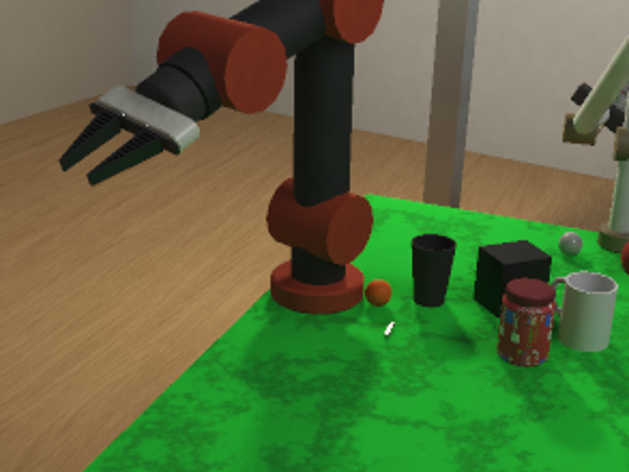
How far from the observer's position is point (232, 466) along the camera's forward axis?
1.142 meters

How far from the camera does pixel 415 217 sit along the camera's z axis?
1.861 metres

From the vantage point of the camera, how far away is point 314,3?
131.2cm

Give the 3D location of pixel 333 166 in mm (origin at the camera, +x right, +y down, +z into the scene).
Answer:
(28, -97, 1429)

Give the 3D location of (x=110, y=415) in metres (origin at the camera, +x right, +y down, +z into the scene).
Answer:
(-0.439, 0.396, 2.368)

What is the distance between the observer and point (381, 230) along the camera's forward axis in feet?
5.894

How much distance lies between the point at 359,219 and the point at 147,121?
0.396 meters

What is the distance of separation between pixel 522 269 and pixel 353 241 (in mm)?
252

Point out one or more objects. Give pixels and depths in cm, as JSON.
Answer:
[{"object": "jar", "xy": [527, 322], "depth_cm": 132.1}, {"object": "box", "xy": [507, 267], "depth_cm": 145.9}, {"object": "mug", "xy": [584, 310], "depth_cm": 137.5}, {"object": "cup", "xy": [432, 269], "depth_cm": 148.6}]

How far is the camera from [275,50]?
1.255 m

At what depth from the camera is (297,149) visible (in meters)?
1.436

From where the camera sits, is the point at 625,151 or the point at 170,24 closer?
the point at 170,24

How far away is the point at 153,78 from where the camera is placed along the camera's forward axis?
1203mm

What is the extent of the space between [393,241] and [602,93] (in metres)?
0.490

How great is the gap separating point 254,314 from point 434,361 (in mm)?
277

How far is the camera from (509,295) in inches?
52.38
